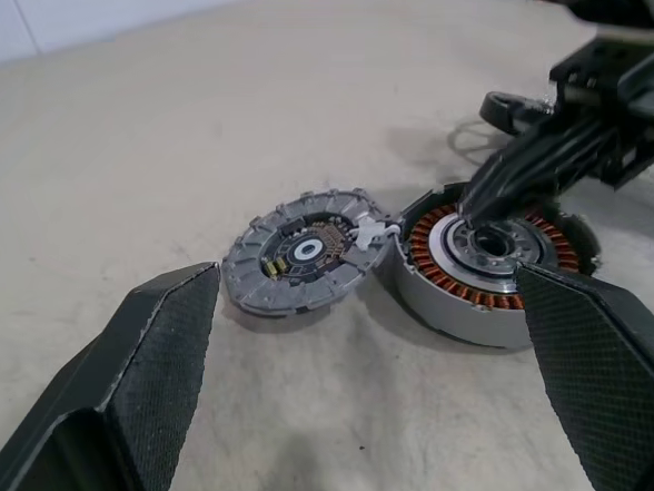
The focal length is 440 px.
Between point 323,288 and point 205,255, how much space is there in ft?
0.285

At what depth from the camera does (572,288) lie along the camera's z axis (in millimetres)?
81

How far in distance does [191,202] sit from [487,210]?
0.604 feet

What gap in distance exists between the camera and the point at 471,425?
6.66 inches

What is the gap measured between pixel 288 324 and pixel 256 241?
5.7cm

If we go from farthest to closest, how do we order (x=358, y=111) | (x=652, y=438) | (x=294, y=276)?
(x=358, y=111) → (x=294, y=276) → (x=652, y=438)

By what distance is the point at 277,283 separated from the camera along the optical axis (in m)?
0.206

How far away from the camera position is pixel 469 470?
0.515 ft

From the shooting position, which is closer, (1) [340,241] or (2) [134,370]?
(2) [134,370]

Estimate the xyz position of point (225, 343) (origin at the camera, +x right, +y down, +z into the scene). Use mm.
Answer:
(-47, 45, 202)

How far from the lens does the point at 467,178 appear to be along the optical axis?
29.7 centimetres

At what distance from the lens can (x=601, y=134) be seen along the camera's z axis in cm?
19.5

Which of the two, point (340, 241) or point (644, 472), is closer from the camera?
point (644, 472)

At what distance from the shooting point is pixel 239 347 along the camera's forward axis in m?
0.200

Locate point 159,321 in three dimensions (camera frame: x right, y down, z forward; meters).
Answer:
(-0.028, 0.013, 0.072)

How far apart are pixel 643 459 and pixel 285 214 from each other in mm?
207

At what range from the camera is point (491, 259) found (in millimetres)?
202
